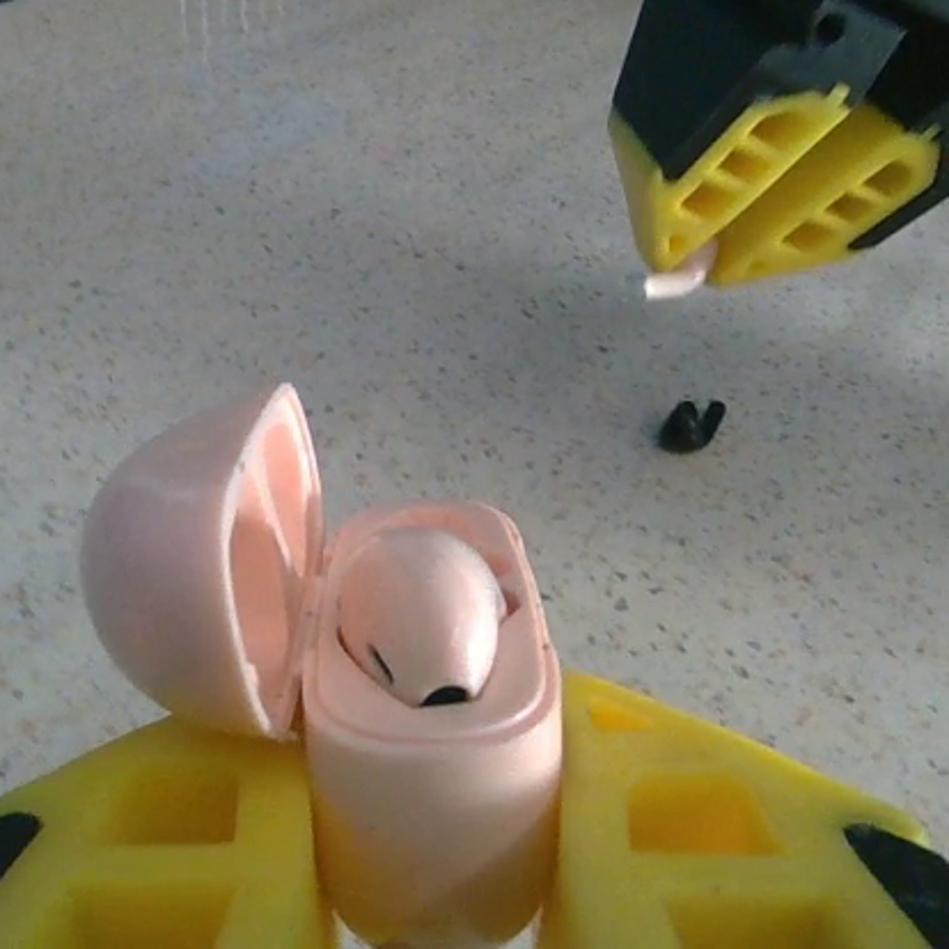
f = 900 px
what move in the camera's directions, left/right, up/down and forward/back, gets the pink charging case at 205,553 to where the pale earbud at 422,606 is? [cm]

1.5 to the right / 0.5 down / 0.6 forward

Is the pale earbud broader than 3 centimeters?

no

